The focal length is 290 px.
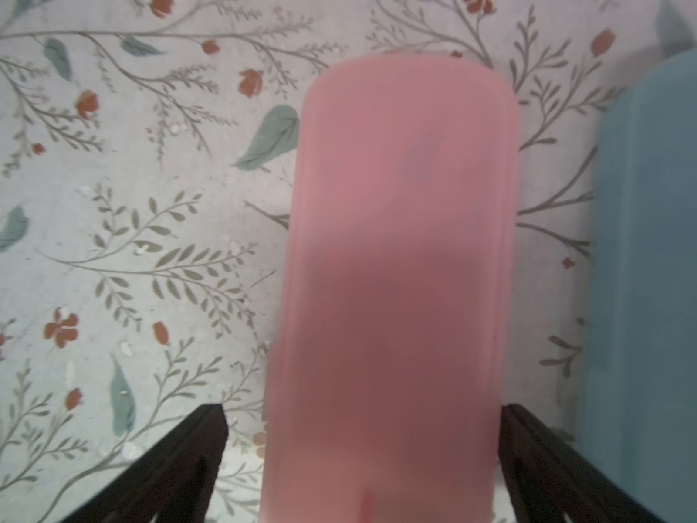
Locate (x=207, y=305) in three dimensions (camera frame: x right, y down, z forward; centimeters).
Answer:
(-5.8, 1.7, 12.4)

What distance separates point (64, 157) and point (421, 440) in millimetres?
189

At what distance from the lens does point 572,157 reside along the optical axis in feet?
0.34

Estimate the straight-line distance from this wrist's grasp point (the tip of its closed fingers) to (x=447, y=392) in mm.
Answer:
32

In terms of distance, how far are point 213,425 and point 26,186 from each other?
0.456 feet

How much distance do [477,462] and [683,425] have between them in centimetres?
6.8

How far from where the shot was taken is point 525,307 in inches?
4.10

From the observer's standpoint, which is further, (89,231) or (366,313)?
(89,231)

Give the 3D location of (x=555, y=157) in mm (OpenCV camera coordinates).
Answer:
(76, -36, 104)

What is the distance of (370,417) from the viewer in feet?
0.35

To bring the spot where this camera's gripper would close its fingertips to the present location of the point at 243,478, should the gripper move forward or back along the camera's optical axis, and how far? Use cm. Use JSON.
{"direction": "forward", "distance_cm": 2.4}

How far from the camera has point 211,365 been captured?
4.84 inches

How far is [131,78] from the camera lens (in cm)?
13.3

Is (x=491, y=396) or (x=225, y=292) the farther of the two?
(x=225, y=292)

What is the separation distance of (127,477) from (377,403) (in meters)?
0.07

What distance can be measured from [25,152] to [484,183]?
7.99 inches

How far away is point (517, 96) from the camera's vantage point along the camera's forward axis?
0.349 ft

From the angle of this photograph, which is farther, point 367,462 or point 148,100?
point 148,100

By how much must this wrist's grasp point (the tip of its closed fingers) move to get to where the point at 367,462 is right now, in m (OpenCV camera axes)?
(0.003, 0.019, 0.011)

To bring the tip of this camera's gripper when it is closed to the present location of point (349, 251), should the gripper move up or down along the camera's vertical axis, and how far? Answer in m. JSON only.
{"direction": "up", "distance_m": 0.053}

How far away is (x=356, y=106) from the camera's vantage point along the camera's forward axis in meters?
0.11

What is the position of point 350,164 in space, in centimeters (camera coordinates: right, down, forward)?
(0.1, -3.5, 11.1)

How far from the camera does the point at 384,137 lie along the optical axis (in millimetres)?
110

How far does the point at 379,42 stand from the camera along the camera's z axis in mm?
116

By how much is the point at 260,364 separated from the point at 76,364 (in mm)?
84
